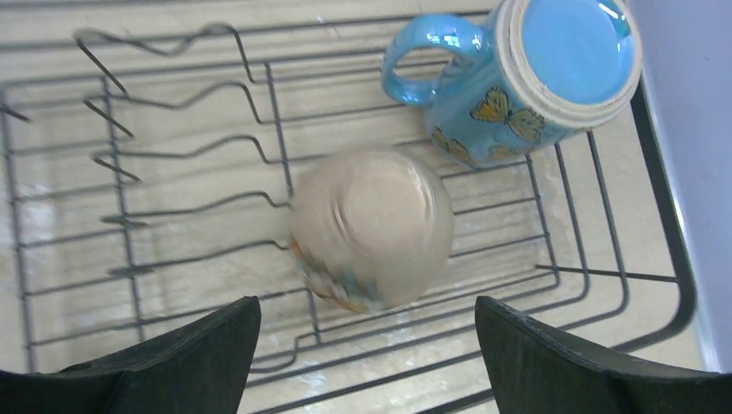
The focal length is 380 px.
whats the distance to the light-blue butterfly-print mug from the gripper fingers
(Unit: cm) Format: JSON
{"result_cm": 13.3}
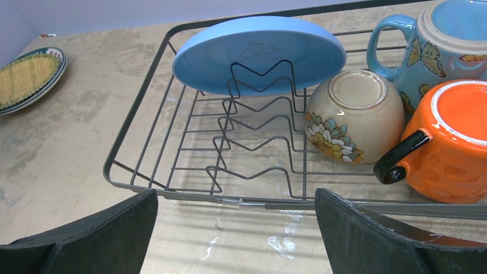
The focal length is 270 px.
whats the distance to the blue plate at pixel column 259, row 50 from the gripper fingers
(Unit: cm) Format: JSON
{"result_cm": 21.9}
